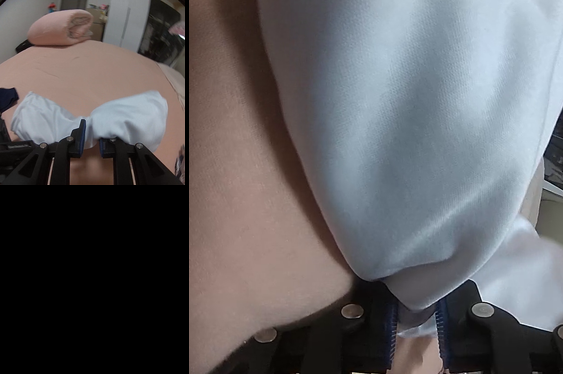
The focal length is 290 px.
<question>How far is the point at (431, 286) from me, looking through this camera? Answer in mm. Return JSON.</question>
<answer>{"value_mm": 85}</answer>
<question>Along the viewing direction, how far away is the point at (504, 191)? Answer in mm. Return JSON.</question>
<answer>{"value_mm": 71}</answer>
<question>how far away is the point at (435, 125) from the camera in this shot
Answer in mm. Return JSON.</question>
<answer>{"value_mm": 62}</answer>
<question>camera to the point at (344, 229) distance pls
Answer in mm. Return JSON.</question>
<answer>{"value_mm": 77}</answer>
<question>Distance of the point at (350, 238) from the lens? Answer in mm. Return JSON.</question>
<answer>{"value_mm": 79}</answer>
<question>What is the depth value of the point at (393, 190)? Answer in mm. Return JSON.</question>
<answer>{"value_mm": 71}</answer>
